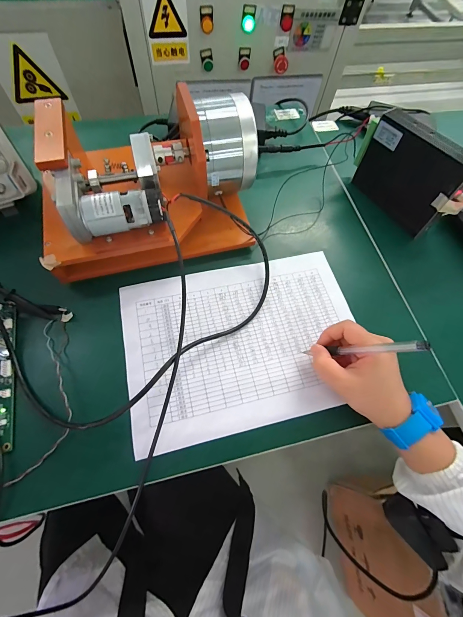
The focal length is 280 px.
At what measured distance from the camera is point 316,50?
77.4 centimetres

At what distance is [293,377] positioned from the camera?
1.100 feet

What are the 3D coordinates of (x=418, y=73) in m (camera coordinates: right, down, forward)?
(0.903, -1.139, 1.346)

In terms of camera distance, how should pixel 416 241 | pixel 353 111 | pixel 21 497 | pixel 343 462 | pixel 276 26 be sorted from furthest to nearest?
pixel 343 462
pixel 276 26
pixel 353 111
pixel 416 241
pixel 21 497

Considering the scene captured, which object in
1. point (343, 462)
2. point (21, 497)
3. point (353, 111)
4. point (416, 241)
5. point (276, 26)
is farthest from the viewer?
point (343, 462)

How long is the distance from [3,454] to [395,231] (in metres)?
0.596

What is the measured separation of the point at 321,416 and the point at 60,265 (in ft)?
1.161

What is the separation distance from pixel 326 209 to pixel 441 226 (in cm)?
17.9

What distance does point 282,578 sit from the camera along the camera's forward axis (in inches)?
14.99

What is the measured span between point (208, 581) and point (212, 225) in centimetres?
47.6

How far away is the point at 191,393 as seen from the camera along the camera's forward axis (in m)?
0.321

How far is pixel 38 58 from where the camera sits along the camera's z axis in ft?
2.937

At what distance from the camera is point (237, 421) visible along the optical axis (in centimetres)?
31.4

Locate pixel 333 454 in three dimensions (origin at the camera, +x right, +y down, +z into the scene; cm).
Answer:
(39.4, 56.3, 107.5)

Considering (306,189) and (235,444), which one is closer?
(235,444)

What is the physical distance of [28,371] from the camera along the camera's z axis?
0.340 metres

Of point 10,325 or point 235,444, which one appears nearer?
point 235,444

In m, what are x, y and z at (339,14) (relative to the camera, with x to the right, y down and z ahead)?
(0.275, -0.750, 0.709)

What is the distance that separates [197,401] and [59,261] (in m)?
0.232

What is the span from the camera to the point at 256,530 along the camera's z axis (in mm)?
431

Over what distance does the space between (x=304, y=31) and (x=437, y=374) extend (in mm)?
894

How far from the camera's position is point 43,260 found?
327 millimetres

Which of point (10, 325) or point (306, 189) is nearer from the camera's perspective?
point (10, 325)
